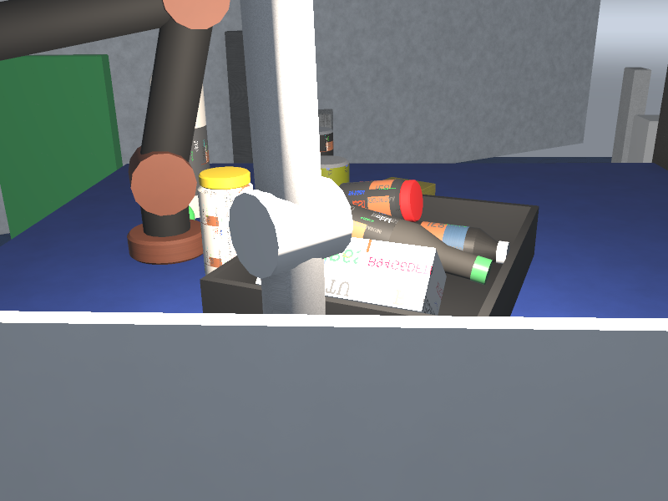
What depth does the camera see the spot at column 648, row 174 at? Answer: Somewhere near 54 inches.
Is the spot at column 341, row 181 nearer the camera than the jar located at column 387, row 197 is? (yes/no) Answer: no
Which is closer to the camera if you compare the spot at column 442, row 272 and the spot at column 19, row 176? Answer: The spot at column 442, row 272 is nearer.
The spot at column 253, row 301: less than 50 inches from camera? (yes/no) Answer: yes
Could you estimate how far the spot at column 360, row 191 is from the camera? Answer: Depth: 35 inches.
What is the depth value of the spot at column 276, row 309? Answer: Estimated at 21 inches.
